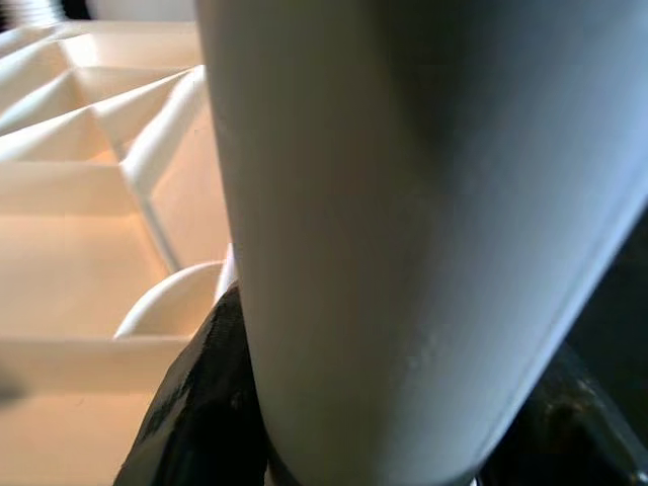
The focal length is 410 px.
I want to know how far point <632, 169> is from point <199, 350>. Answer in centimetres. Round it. Roughly 6 cm.
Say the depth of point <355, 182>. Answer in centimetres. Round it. I'd estimate 5 cm.
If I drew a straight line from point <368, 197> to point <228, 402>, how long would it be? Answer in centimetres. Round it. About 3 cm, straight-line.
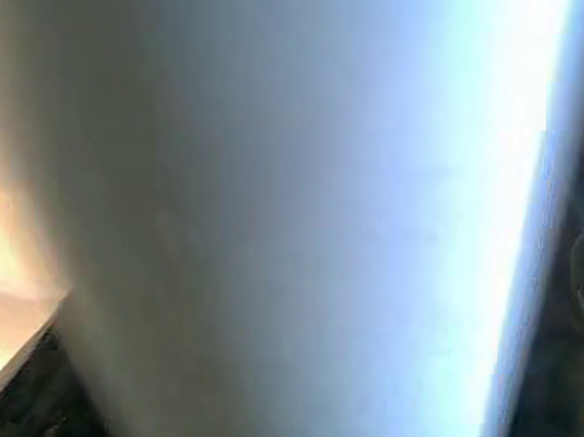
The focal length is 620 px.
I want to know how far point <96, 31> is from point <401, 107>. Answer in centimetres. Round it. Roughly 2 cm.
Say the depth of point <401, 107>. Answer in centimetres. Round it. I'd estimate 4 cm.
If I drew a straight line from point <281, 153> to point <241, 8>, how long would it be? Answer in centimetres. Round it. About 1 cm, straight-line.
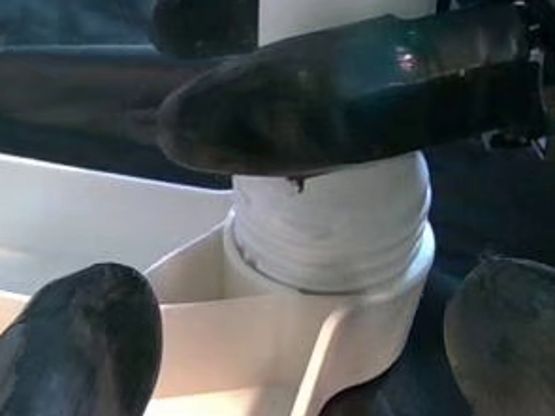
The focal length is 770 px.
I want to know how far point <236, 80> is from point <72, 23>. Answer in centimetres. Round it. Roughly 21 cm.
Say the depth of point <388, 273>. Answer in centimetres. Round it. I'd estimate 18 cm.
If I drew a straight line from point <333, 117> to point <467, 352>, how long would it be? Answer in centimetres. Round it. About 5 cm, straight-line.
